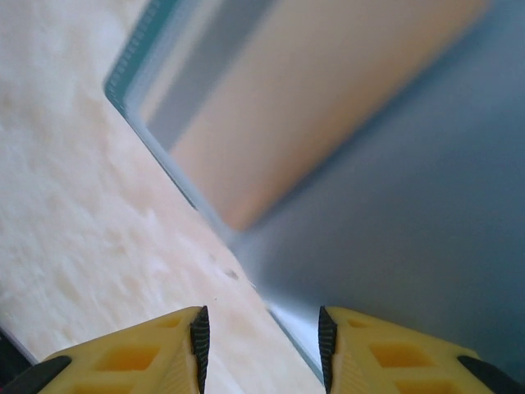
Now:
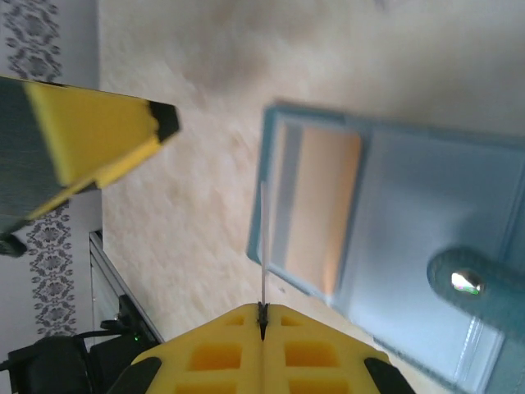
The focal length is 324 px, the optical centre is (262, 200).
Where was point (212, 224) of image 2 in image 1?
[87, 162]
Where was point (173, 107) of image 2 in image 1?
moved
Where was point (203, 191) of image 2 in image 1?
[65, 102]
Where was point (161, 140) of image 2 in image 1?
moved
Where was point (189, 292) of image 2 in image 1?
[50, 272]
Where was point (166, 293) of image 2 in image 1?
[10, 272]
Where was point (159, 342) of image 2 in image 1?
[7, 340]
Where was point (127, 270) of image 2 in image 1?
out of view
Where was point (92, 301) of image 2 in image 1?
out of view
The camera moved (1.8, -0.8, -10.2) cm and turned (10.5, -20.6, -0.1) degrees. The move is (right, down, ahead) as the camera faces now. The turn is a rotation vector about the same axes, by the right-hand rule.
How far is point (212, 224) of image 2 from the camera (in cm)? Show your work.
Same point in image 1: (87, 162)
Lens distortion: small
Corrected for the turn = (87, 162) rotated by (-10.5, 20.6, 0.1) degrees = (218, 223)
Parallax in x = 218 - 212 = 6 px, too small to triangulate
Depth ≈ 27.7 cm
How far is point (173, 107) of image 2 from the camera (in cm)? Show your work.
Same point in image 1: it moved, so can't triangulate
Depth ≈ 17.2 cm
